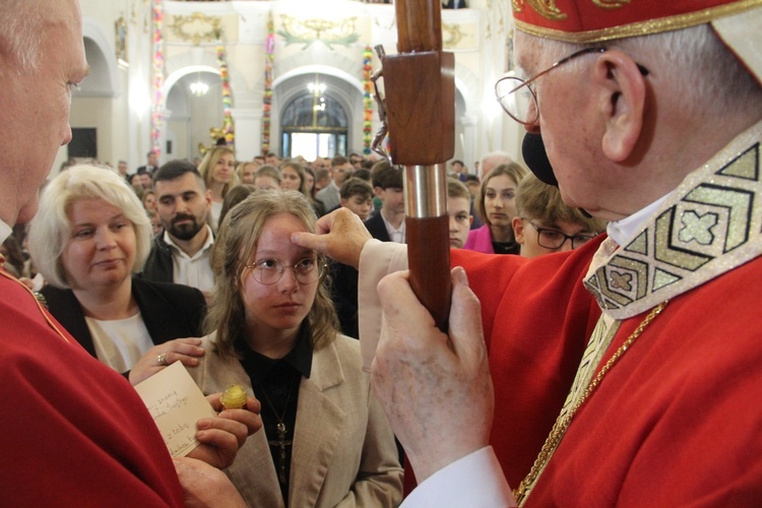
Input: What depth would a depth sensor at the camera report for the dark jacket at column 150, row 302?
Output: About 1.69 metres from the camera.
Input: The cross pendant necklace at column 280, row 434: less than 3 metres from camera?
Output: yes
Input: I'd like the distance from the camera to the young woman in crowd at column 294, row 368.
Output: Close to 1.45 metres.
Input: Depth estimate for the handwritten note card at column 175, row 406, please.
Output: That's 1.20 metres.
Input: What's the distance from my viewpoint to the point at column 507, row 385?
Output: Looks like 1.14 metres.
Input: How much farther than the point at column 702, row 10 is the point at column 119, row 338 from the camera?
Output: Around 0.72 metres deeper.
